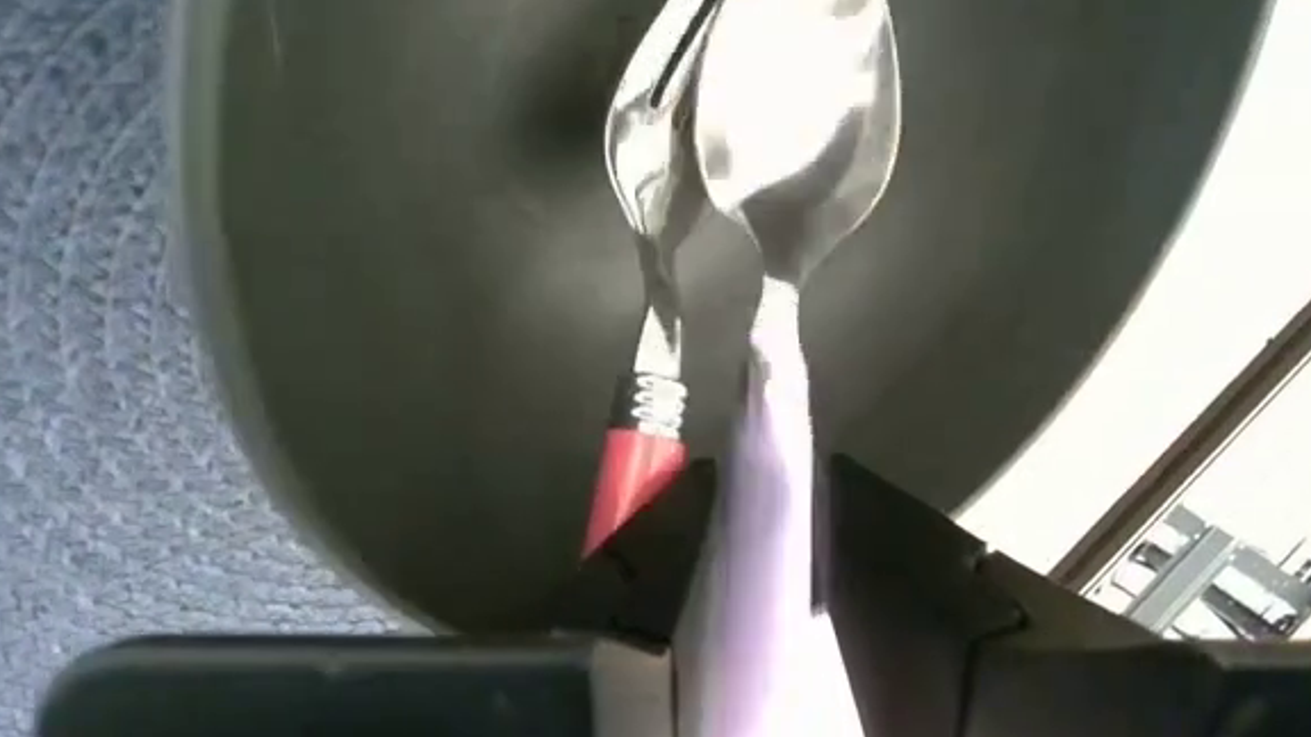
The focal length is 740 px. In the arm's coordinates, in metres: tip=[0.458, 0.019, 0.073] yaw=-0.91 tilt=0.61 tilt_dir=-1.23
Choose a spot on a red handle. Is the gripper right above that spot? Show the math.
Red handle: pixel (636, 471)
Where the gripper would land: (571, 310)
Gap right in the picture ≈ -0.021 m (measured in the arm's xy plane; from this camera angle, the point appears right of the landing spot)
Gap up in the picture ≈ 0.011 m (measured in the arm's xy plane; from this camera angle, the point appears below the landing spot)
Picture right, in the arm's axes = (cos(yaw), sin(yaw)) = (cos(-0.91), sin(-0.91)) = (0.614, -0.790)
Picture up, in the arm's axes = (-sin(yaw), cos(yaw)) = (0.790, 0.614)
Move = gap right * picture right + gap up * picture up = -0.021 * (0.614, -0.790) + 0.011 * (0.790, 0.614) = (-0.004, 0.023) m
New position = tip + move = (0.458, 0.019) + (-0.004, 0.023) = (0.454, 0.042) m
Distance to move = sqrt((-0.004)^2 + 0.023^2) = 0.023 m
Lined up (within 0.02 m)? 0.023 >= 0.02, so no
